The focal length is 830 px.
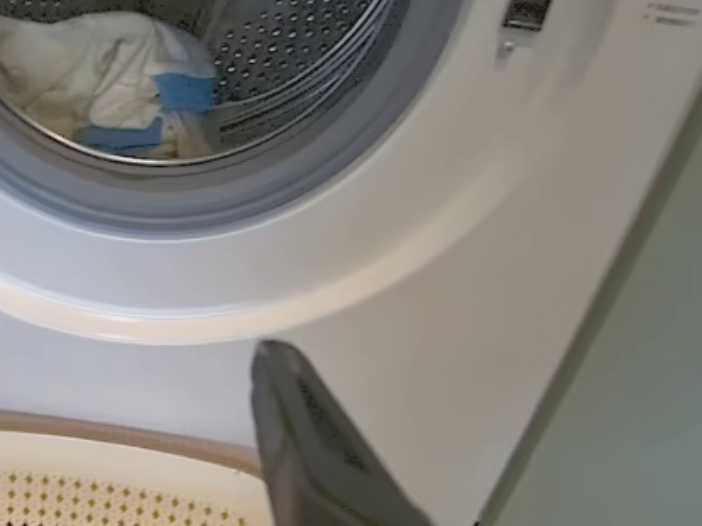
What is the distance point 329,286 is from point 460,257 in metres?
0.083

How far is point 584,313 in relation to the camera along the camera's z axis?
0.593 m

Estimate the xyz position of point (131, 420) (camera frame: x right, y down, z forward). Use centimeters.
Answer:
(-16.0, 11.9, 60.0)

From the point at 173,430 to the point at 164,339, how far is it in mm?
85

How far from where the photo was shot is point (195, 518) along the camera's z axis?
0.628 metres

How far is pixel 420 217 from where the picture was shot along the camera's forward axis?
549mm

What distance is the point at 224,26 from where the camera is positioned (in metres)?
0.748

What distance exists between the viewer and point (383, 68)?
0.493 m

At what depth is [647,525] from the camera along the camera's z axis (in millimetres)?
716

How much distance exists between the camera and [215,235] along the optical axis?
0.543 meters

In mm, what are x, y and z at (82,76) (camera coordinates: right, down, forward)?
(-216, -154, 649)

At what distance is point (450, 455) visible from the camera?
65.0 cm

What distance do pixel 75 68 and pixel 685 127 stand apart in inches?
16.76

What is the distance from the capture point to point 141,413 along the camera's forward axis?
59.7 cm

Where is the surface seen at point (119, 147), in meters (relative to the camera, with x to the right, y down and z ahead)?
(-0.187, -0.094, 0.660)

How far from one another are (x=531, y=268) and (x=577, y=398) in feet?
0.393
